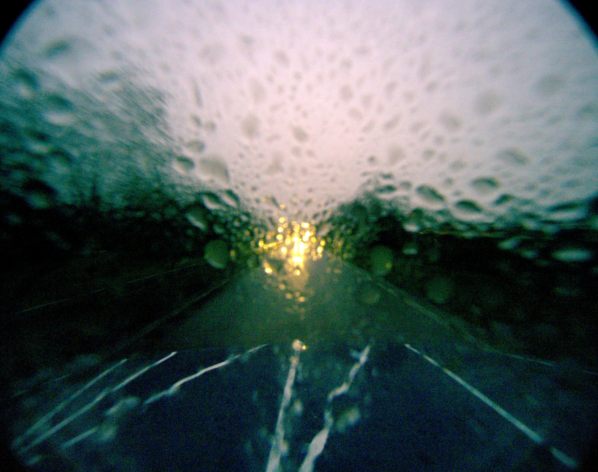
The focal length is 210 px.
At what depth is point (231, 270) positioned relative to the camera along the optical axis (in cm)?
1011

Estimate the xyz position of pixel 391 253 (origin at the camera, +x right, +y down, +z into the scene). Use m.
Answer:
(7.22, 1.17, 16.52)

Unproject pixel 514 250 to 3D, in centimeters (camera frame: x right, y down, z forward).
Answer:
(879, 51, 860)

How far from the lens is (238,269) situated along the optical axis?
10.9 metres

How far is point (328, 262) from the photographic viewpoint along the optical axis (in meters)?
12.2

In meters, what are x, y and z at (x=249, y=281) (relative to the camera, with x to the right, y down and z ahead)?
(-1.95, 1.64, 8.06)

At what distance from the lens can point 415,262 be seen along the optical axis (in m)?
11.9

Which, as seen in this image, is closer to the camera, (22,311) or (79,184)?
(22,311)

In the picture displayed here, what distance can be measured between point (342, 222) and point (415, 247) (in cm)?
2510

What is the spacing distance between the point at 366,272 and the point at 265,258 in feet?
31.3

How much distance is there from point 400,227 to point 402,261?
3846 mm

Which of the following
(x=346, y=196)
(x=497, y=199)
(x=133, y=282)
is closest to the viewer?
(x=133, y=282)

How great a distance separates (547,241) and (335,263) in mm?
8684

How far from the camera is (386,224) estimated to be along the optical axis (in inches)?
742

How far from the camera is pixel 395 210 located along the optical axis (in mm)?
16663

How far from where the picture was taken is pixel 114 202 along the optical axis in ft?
57.6

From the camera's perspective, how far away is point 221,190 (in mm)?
35776

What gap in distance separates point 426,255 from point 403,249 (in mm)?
3014

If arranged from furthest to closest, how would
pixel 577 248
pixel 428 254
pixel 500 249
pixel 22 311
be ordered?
pixel 428 254, pixel 500 249, pixel 577 248, pixel 22 311

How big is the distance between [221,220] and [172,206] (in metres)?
7.58

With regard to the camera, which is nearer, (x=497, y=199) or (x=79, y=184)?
(x=79, y=184)

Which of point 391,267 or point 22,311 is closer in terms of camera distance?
point 22,311

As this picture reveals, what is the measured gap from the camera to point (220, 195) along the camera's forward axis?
113ft
